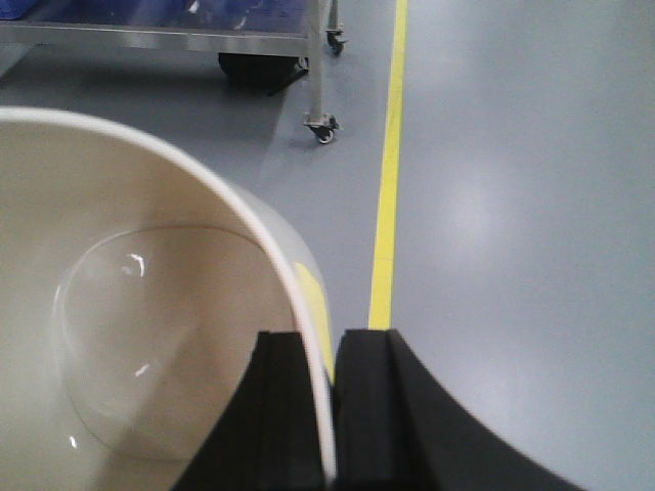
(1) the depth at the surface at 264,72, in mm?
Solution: The surface at 264,72 is at a depth of 1940mm.
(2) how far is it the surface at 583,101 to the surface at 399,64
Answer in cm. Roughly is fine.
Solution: The estimated distance from the surface at 399,64 to the surface at 583,101 is 72cm.
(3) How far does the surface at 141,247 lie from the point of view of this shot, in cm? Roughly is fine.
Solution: Along the camera's viewing axis, the surface at 141,247 is 19cm out.
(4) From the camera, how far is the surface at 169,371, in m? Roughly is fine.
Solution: The distance between the lens and the surface at 169,371 is 0.20m.
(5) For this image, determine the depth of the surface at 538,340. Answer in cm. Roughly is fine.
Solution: The surface at 538,340 has a depth from the camera of 122cm.
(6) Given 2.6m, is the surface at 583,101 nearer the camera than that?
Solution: Yes
